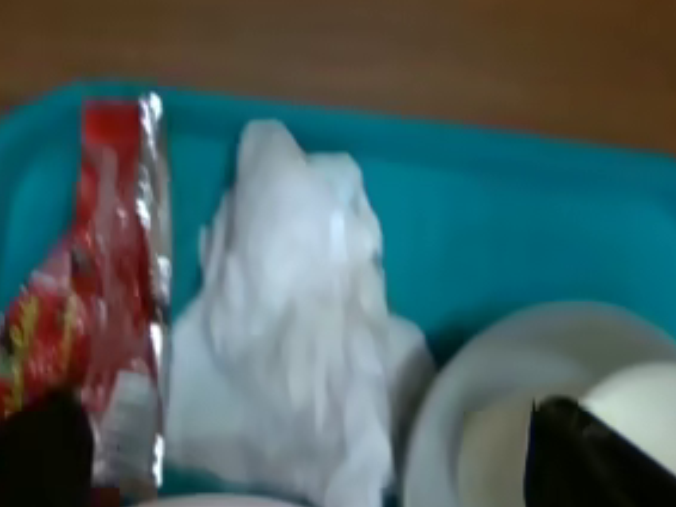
Q1. To spot the teal plastic serving tray at (x=531, y=221) near the beginning of an edge-to-edge sweep of the photo, should the sweep begin at the left or right edge?
A1. right

Q2. If a vertical line is drawn on the image halfway between the white tissue and the crinkled red snack wrapper, is the crinkled red snack wrapper to its left or right?
A2. left

Q3. On a centred gripper, which side is a bumper pad against the crinkled red snack wrapper least needed, left or right?
A3. right

